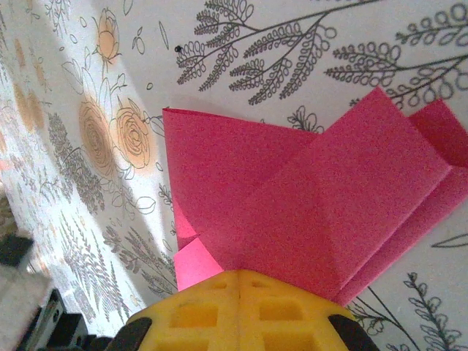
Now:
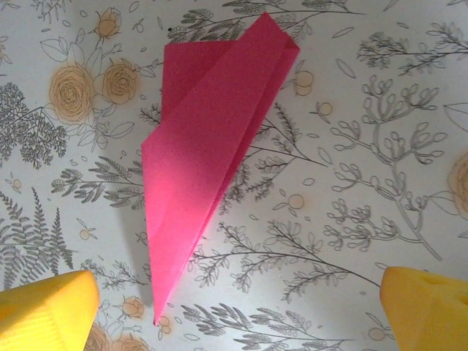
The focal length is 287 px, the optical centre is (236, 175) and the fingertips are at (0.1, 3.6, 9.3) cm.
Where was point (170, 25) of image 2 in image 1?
[178, 41]
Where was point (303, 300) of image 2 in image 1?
out of view
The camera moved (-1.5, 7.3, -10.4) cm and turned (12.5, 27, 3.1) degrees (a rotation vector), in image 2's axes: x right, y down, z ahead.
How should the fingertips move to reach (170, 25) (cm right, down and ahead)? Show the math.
Same point in image 1: (178, 41)
Lens distortion: small
With the camera's turn undone = (178, 41) rotated by (-12.5, -27, -3.1) degrees = (14, 98)
Shift in x = 14 - 170 = -156 px
Pixels from centre = 14 - 236 = -222 px
Depth = (focal length * move right - pixels from centre * move ahead) / shift = (287 * (-1.5) - (-222) * (-10.4)) / (-156) = (-430.5 - 2308.8) / (-156) = -2739.3 / (-156) = 17.6 cm
Right of the camera = (x - centre x) * depth / focal length = (170 - 236) * 17.6 / 287 = -4.0 cm
Down from the camera = (y - centre y) * depth / focal length = (25 - 175) * 17.6 / 287 = -9.2 cm
Offset = (right, down, depth) - fingertips = (-4.0, -9.2, 17.6) - (0.1, 3.6, 9.3) = (-4.1, -12.8, 8.3) cm
Between the fingers? no
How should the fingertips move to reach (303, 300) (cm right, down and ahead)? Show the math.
Same point in image 1: out of view, so can't triangulate
Depth by eye ~ 17.4 cm
Right of the camera = (x - centre x) * depth / focal length = (303 - 236) * 17.4 / 287 = 4.1 cm
Down from the camera = (y - centre y) * depth / focal length = (300 - 175) * 17.4 / 287 = 7.6 cm
Offset = (right, down, depth) - fingertips = (4.1, 7.6, 17.4) - (0.1, 3.6, 9.3) = (4.0, 4.0, 8.1) cm
Between the fingers? no
